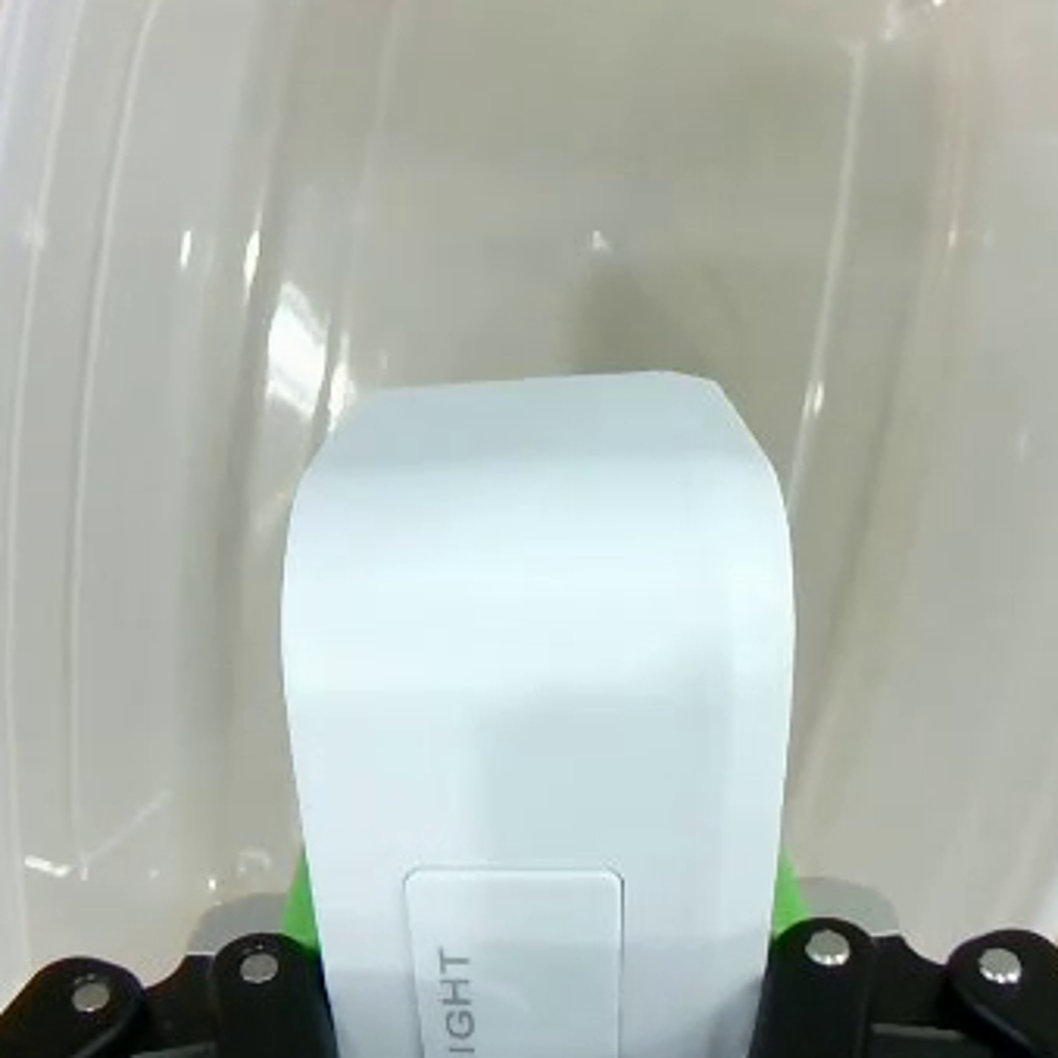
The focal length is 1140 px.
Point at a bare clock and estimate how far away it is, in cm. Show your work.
Pixel: (541, 638)
Opposite edges: (297, 796), (781, 787)
Span in the image = √((781 − 297)² + (796 − 787)²) = 484 px
True span ≈ 4.2 cm
Depth = focal length × true span / span in the image = 1140 × 4.2 / 484 = 9.9 cm
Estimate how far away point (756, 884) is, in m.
0.099
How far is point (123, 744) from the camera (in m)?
0.289
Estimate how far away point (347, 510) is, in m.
0.095
